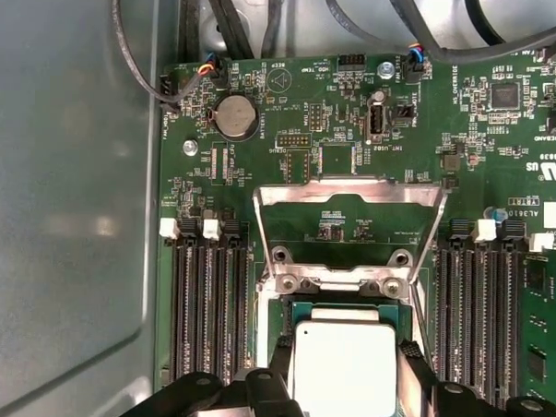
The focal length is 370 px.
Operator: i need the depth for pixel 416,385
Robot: around 11.8 cm
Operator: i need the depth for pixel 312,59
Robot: around 17.6 cm
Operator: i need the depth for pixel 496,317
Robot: around 15.7 cm
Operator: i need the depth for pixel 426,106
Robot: around 16.8 cm
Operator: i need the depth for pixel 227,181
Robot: around 17.8 cm
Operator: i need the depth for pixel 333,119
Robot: around 17.3 cm
